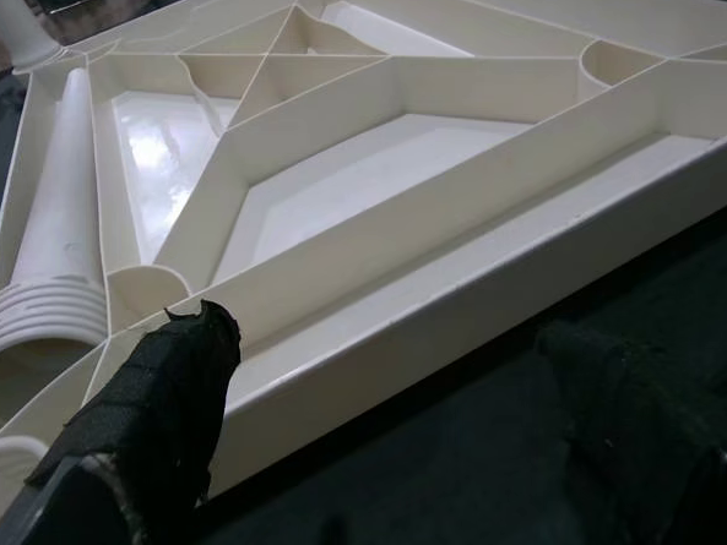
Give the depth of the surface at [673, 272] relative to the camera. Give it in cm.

15.3

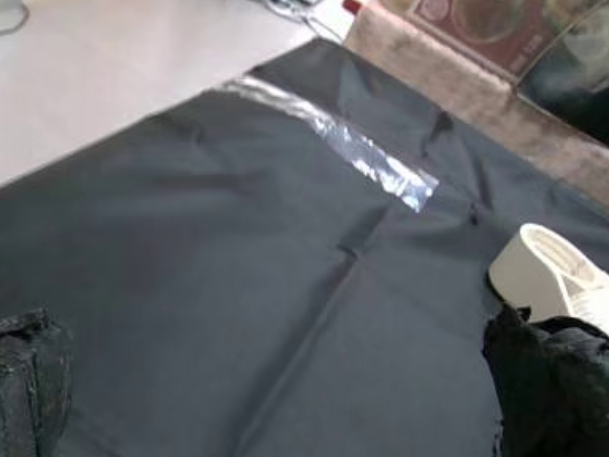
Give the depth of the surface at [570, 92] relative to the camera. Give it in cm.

91.0

